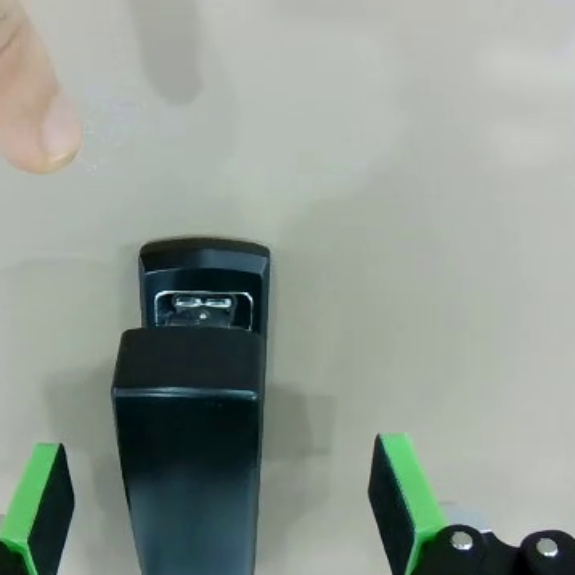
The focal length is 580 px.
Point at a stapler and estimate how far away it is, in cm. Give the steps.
Position in the image: (193, 440)
Edges: (115, 432), (263, 440)
Apparent span = sqrt((263 - 115)^2 + (440 - 432)^2) = 148 px
Real span ≈ 2.8 cm
Depth = focal length * real span / apparent span = 580 * 2.8 / 148 = 11.0 cm
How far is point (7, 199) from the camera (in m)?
0.146
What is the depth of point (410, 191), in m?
0.140
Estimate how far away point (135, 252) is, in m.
0.150
